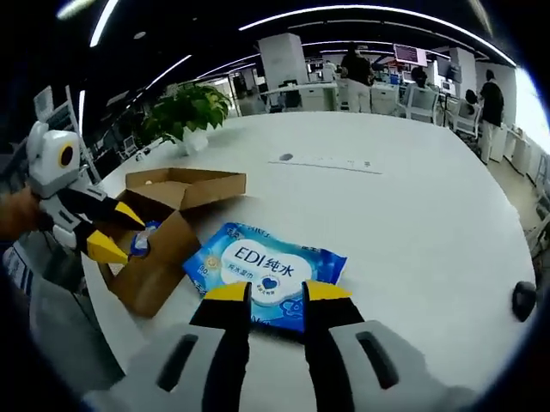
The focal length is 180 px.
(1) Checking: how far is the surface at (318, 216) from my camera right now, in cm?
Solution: Around 28.7 cm.
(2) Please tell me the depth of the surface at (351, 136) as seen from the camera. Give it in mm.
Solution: It's roughly 525 mm from the lens.
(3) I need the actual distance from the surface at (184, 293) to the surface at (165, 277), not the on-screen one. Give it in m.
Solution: 0.036 m
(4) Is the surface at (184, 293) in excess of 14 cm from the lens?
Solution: yes
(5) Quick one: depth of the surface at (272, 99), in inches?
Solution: Maybe 159.3 in.
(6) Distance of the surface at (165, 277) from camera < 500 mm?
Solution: yes
